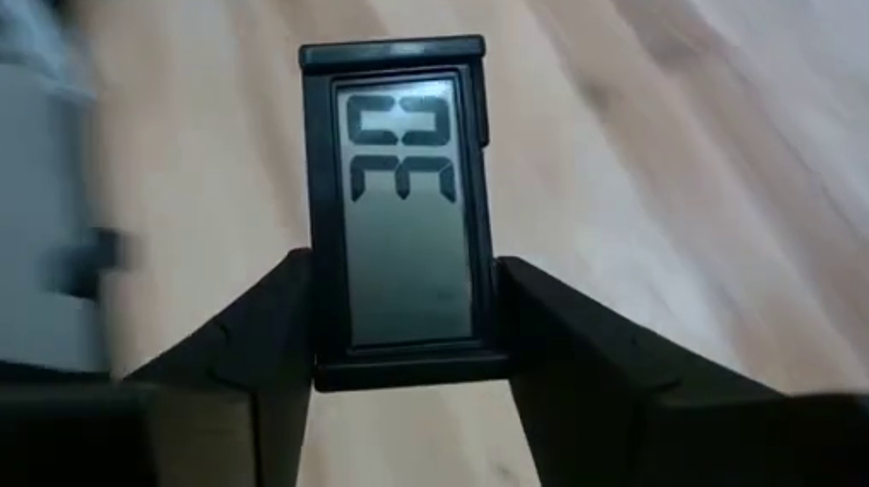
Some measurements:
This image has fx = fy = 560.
the small black-framed digital display @ [397, 211], width
Reply in plain English.

Something like 3.3 cm.

What is the longest measurement of the small black-framed digital display @ [397, 211]? Reply in plain English.

Probably 6.5 cm.

Who's closer to the camera, the table @ [664, 129] or the small black-framed digital display @ [397, 211]? Reply in plain English.

It looks like the small black-framed digital display is nearer.

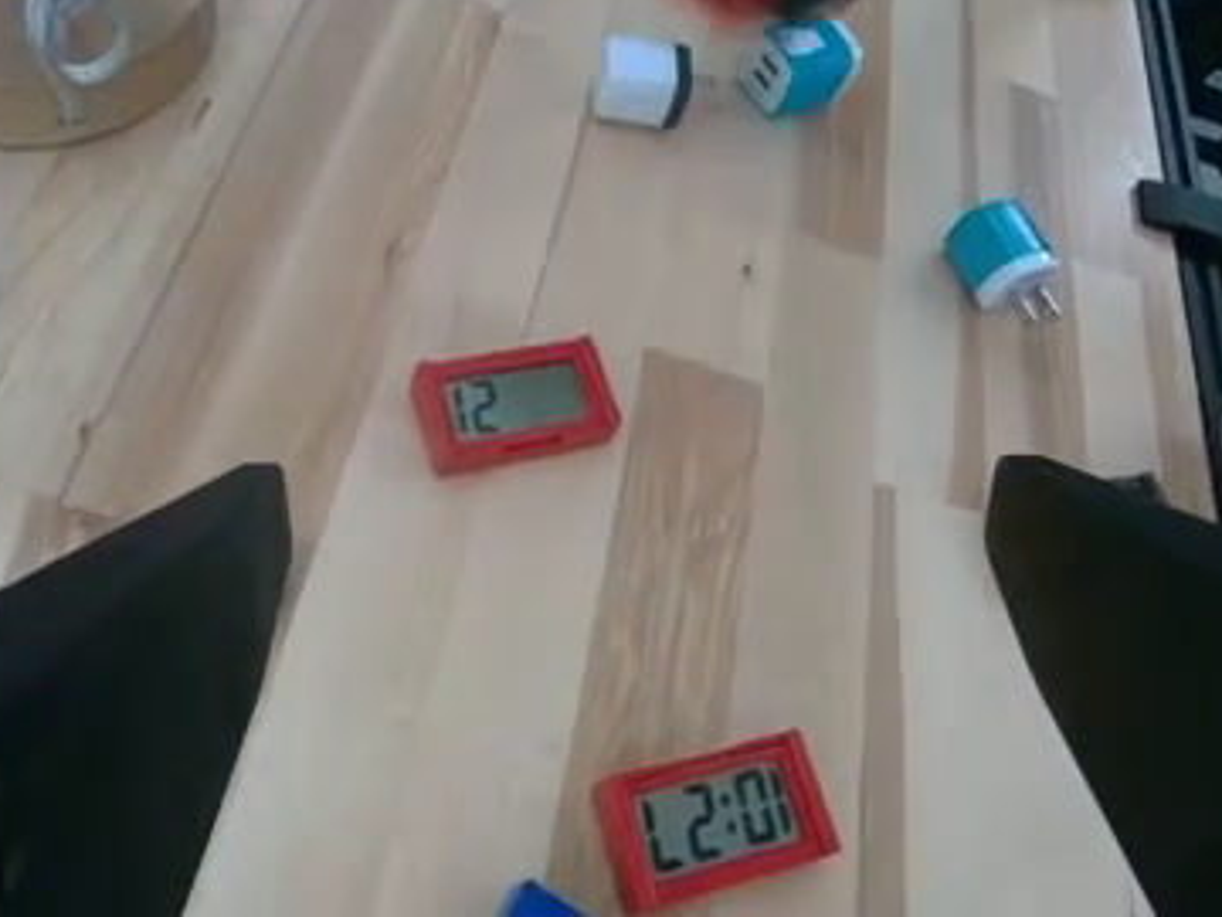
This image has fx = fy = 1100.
the white plug @ [643, 79], width
Reply in plain English.

Something like 3.7 cm.

